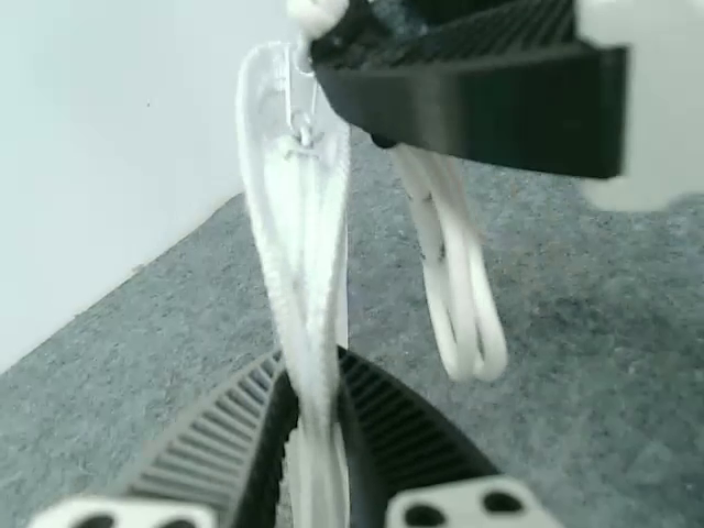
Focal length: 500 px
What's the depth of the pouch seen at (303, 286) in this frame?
127 millimetres.
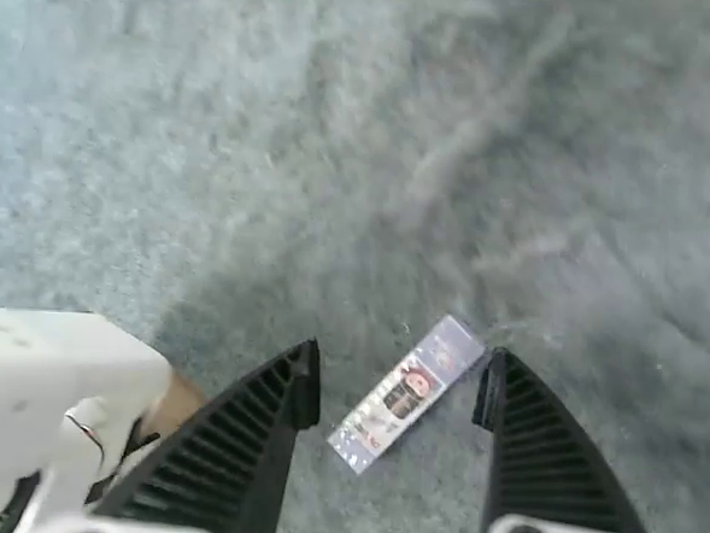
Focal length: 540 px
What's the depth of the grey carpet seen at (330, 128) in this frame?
214 millimetres.
